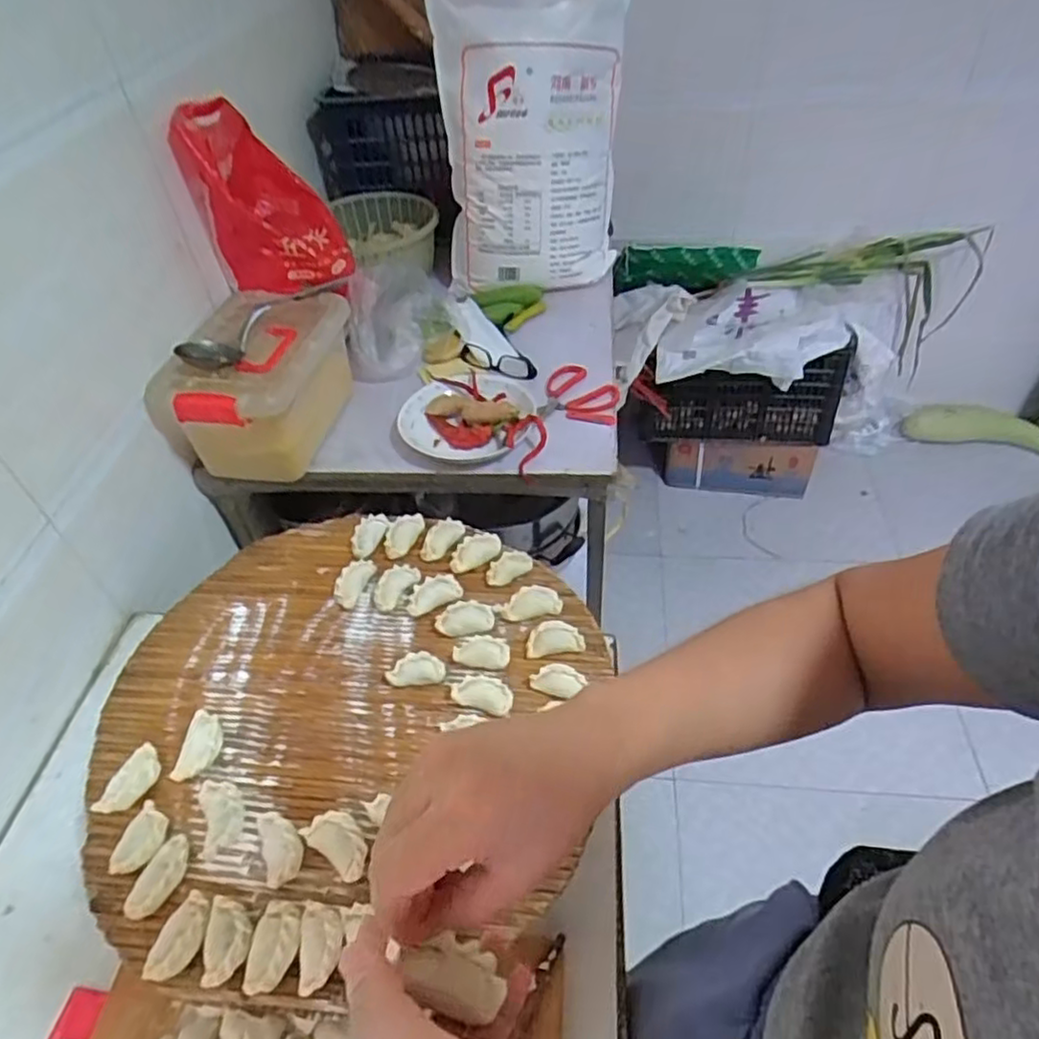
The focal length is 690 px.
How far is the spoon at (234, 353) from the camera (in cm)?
99.9
